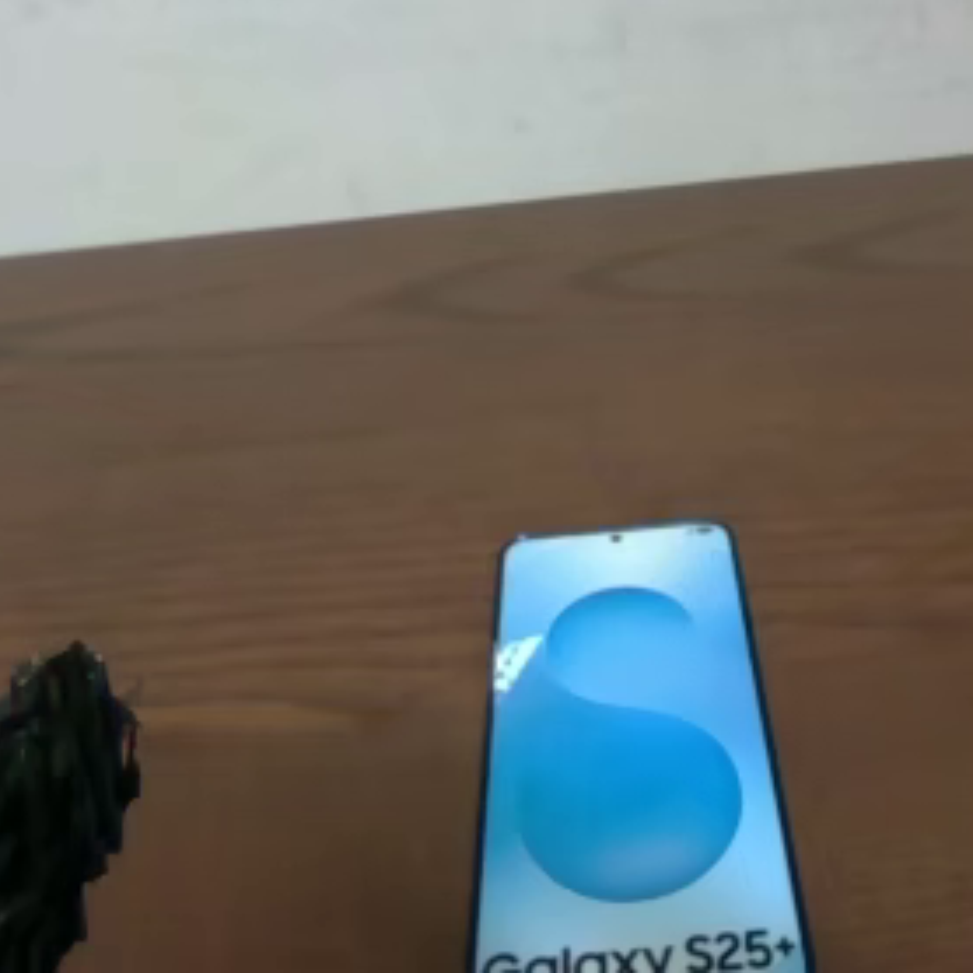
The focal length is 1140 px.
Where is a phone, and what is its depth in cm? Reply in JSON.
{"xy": [638, 869], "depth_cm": 26.1}
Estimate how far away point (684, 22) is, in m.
0.58
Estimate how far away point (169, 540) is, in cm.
38.4
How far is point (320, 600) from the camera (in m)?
0.35
